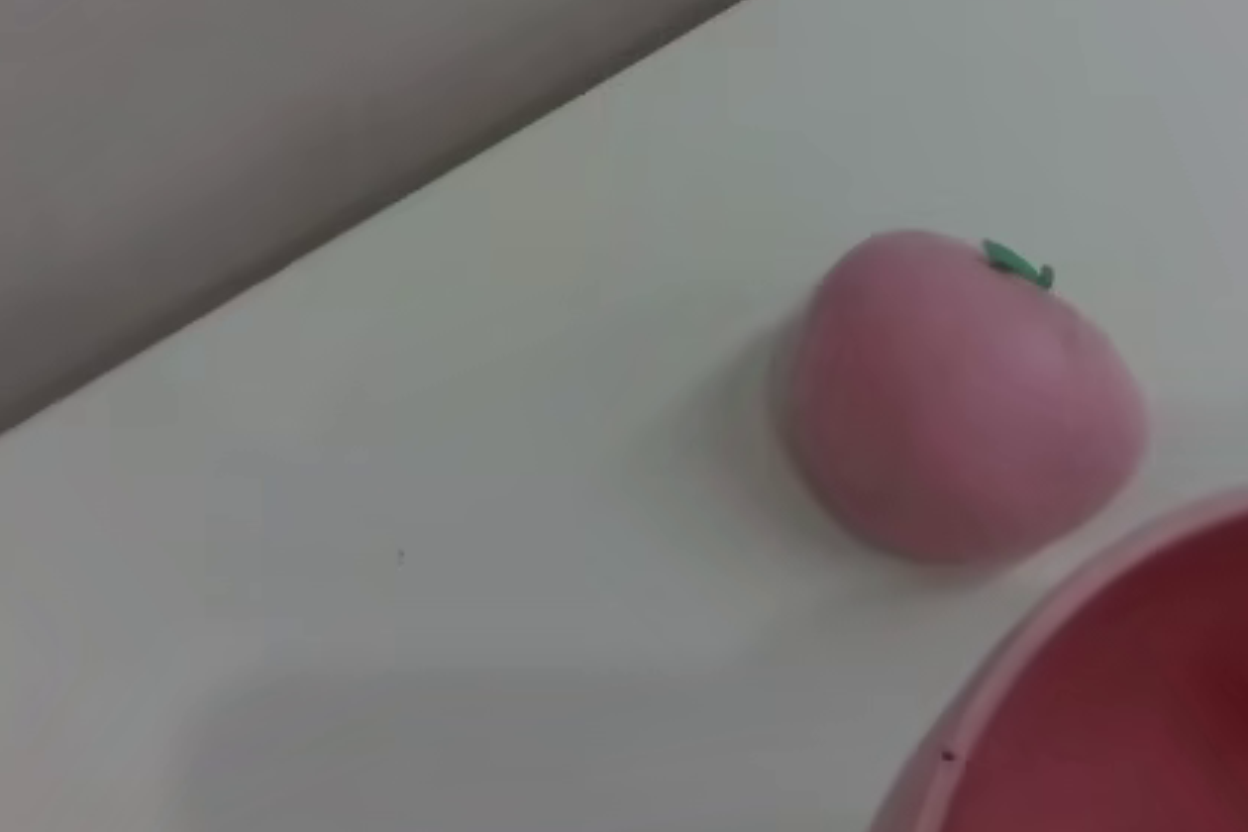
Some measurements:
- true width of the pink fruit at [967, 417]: 2 in
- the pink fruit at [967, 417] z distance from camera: 13 in
